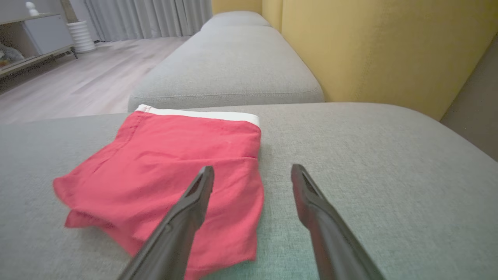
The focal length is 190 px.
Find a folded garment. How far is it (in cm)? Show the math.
Location: (170, 170)
Endpoints: (53, 182), (263, 200)
Apparent size = √((263 - 53)² + (200 - 182)²) = 211 px
Physical size ≈ 17.4 cm
Depth = focal length · physical size / apparent size = 190 · 17.4 / 211 = 15.7 cm
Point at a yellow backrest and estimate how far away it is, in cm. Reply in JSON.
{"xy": [369, 51], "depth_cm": 42.5}
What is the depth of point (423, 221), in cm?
16.5
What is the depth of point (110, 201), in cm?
14.2
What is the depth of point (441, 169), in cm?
21.7
